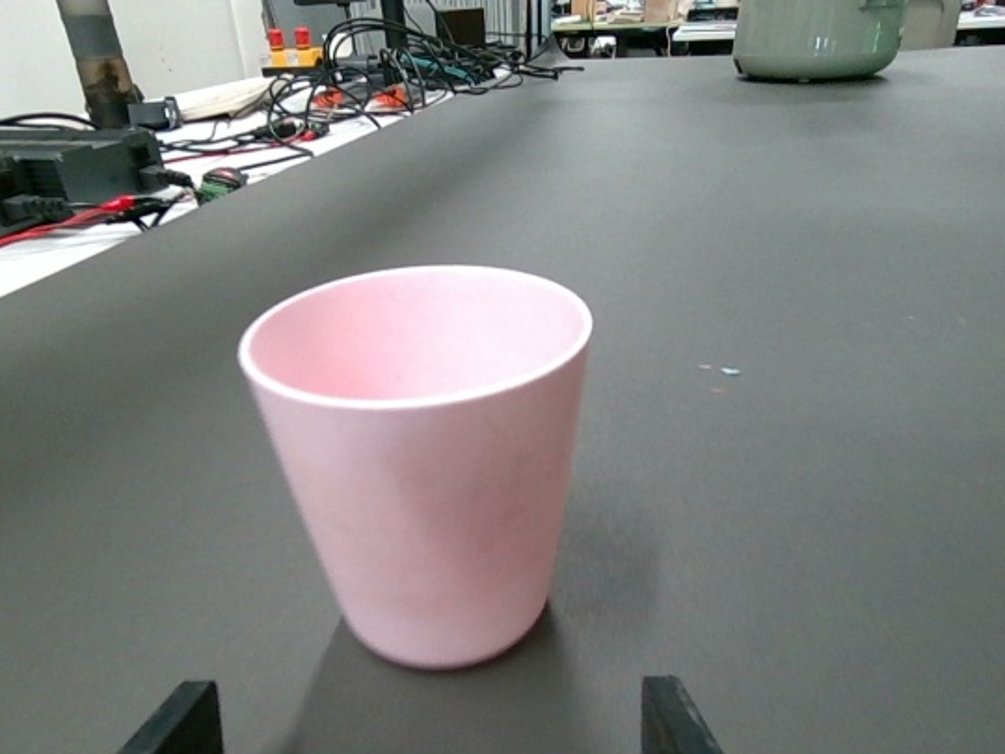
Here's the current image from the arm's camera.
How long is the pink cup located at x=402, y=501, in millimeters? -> Approx. 99 millimeters.
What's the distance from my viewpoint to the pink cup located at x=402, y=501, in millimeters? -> Approx. 142 millimeters.
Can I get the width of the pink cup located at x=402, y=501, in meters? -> Approx. 0.064 meters.
